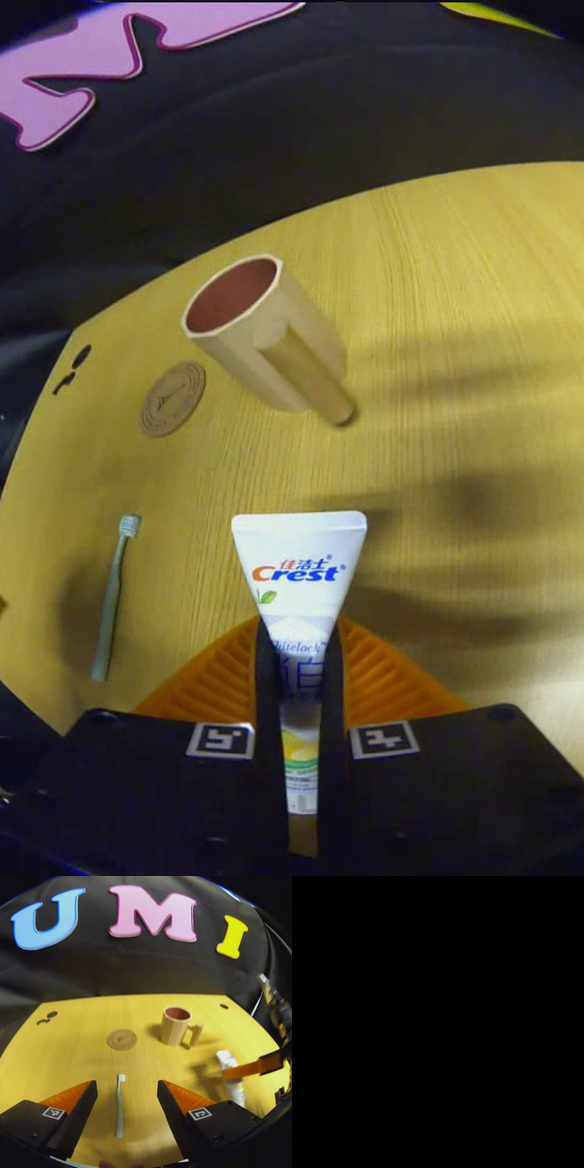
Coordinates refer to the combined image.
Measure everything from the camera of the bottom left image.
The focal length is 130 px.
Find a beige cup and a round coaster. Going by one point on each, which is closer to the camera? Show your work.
Beige cup: pixel (174, 1026), depth: about 31.4 cm
Round coaster: pixel (122, 1039), depth: about 40.4 cm
Comparison: 31.4 < 40.4
Closer to the camera: beige cup
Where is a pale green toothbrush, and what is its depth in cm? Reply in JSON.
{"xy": [119, 1105], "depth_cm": 22.7}
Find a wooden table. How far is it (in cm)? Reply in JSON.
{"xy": [63, 1054], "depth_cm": 34.5}
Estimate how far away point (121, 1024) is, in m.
0.47
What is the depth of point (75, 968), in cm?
48.2
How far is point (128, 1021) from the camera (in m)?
0.49
